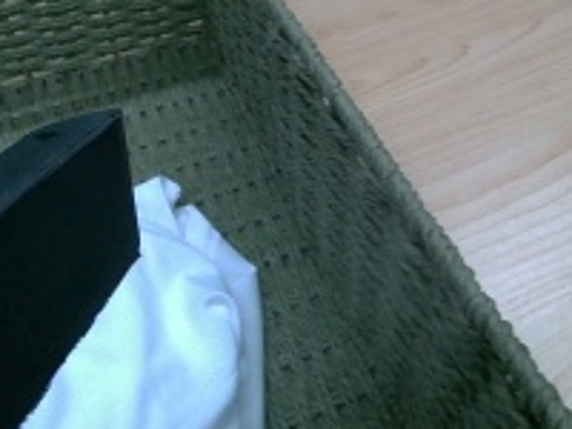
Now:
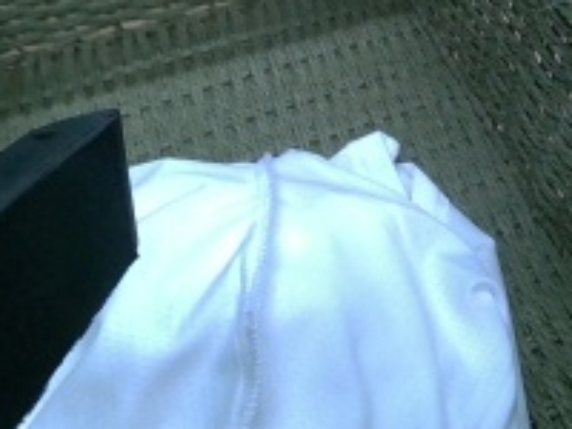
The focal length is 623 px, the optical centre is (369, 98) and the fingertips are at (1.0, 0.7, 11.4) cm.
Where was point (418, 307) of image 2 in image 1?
[144, 317]
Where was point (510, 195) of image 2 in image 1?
[283, 230]
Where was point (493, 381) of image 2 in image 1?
[211, 384]
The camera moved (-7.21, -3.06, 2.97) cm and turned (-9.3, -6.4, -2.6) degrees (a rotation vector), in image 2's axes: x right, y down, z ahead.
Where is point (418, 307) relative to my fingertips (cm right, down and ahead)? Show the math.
Same point in image 1: (144, 317)
Lens distortion: small
With the camera's turn undone = (144, 317) rotated by (9.3, 6.4, 2.6) degrees = (221, 195)
Disparity in x = 221 − 418 = -197 px
Pixels from centre = 221 − 369 = -148 px
Depth = (focal length × move right − pixels from centre × move ahead) / disparity = (623 × (-7.21) − (-148) × 2.97) / (-197) = (-4491.83 − (-439.56)) / (-197) = -4052.27 / (-197) = 20.6 cm
Right of the camera = (x − centre x) × depth / focal length = (418 − 369) × 20.6 / 623 = 1.6 cm
Down from the camera = (y − centre y) × depth / focal length = (307 − 98) × 20.6 / 623 = 6.9 cm
Offset = (right, down, depth) − fingertips = (1.6, 6.9, 20.6) − (1.0, 0.7, 11.4) = (0.6, 6.2, 9.2) cm
Would the fingertips close on that exact spot? no
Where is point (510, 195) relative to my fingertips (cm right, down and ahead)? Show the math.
Same point in image 1: (283, 230)
Lens distortion: small
With the camera's turn undone = (283, 230) rotated by (9.3, 6.4, 2.6) degrees = (351, 124)
Disparity in x = 351 − 510 = -159 px
Pixels from centre = 351 − 369 = -18 px
Depth = (focal length × move right − pixels from centre × move ahead) / disparity = (623 × (-7.21) − (-18) × 2.97) / (-159) = (-4491.83 − (-53.46)) / (-159) = -4438.37 / (-159) = 27.9 cm
Right of the camera = (x − centre x) × depth / focal length = (510 − 369) × 27.9 / 623 = 6.3 cm
Down from the camera = (y − centre y) × depth / focal length = (195 − 98) × 27.9 / 623 = 4.3 cm
Offset = (right, down, depth) − fingertips = (6.3, 4.3, 27.9) − (1.0, 0.7, 11.4) = (5.3, 3.6, 16.5) cm
Would the fingertips close on that exact spot? no
